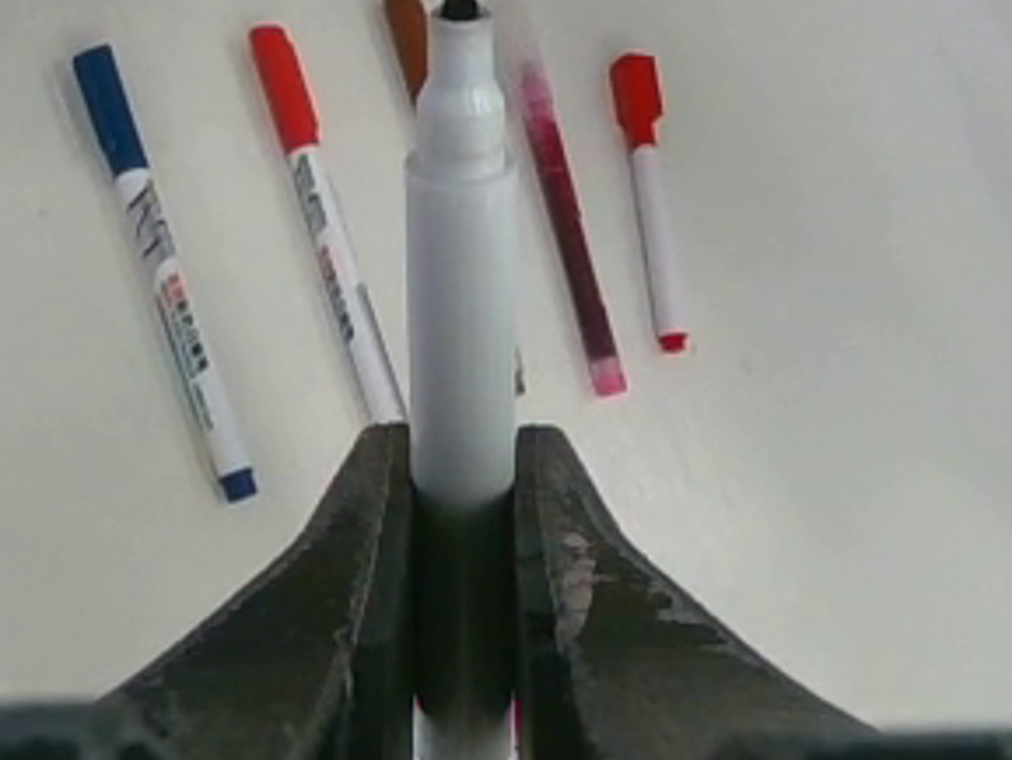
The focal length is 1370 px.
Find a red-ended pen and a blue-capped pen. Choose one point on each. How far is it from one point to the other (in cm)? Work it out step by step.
Red-ended pen: pixel (642, 106), depth ≈ 47.3 cm
Blue-capped pen: pixel (96, 71), depth ≈ 39.6 cm
Gap in the image plane ≈ 16.7 cm
Depth gap = 47.3 - 39.6 = 7.7 cm
Straight-line distance = sqrt(gap in the image plane^2 + depth gap^2) = sqrt(16.7^2 + 7.7^2) = 18.4 cm
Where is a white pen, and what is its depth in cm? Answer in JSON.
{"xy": [460, 183], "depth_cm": 10.4}
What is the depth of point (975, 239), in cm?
53.0
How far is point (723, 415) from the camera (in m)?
0.46
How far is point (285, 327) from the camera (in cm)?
40.5
